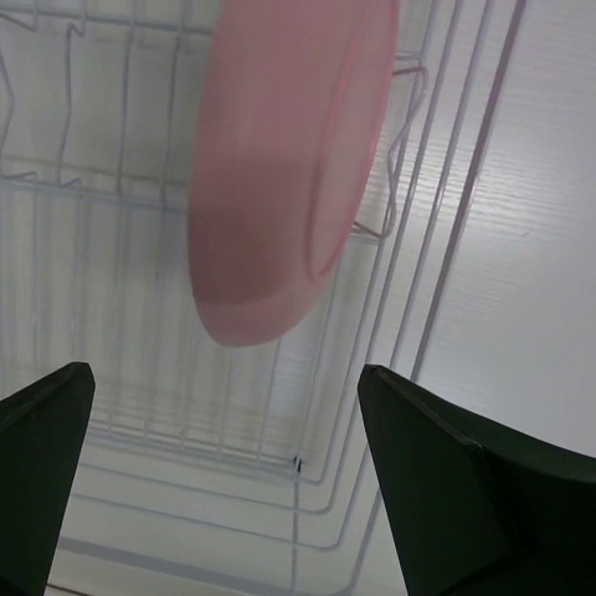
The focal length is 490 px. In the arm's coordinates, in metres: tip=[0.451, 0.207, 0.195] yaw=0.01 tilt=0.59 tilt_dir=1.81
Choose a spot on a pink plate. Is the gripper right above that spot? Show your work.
Pink plate: pixel (299, 71)
Spot straight below the gripper: (237, 333)
Offset right in the image ≈ 0.021 m
Offset up in the image ≈ 0.087 m
Image right, in the arm's axes = (cos(yaw), sin(yaw)) = (cos(0.01), sin(0.01)) = (1.000, 0.010)
Image up, in the arm's axes = (-sin(yaw), cos(yaw)) = (-0.010, 1.000)
Move = offset right × image right + offset up × image up = 0.021 × (1.000, 0.010) + 0.087 × (-0.010, 1.000) = (0.020, 0.087) m
Goal = tip + move = (0.451, 0.207) + (0.020, 0.087) = (0.471, 0.294) m
Length of the move = √(0.020² + 0.087²) = 0.089 m
Lined up (within 0.02 m)? 0.089 ≥ 0.02, so no
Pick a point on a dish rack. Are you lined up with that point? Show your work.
Dish rack: pixel (45, 114)
Spot straight below the gripper: (237, 333)
Offset right in the image ≈ -0.155 m
Offset up in the image ≈ 0.097 m
Image right, in the arm's axes = (cos(yaw), sin(yaw)) = (cos(0.01), sin(0.01)) = (1.000, 0.010)
Image up, in the arm's axes = (-sin(yaw), cos(yaw)) = (-0.010, 1.000)
Move = offset right × image right + offset up × image up = -0.155 × (1.000, 0.010) + 0.097 × (-0.010, 1.000) = (-0.156, 0.095) m
Goal = tip + move = (0.451, 0.207) + (-0.156, 0.095) = (0.295, 0.302) m
Length of the move = √((-0.156)² + 0.095²) = 0.183 m
Lined up (within 0.02 m)? 0.183 ≥ 0.02, so no
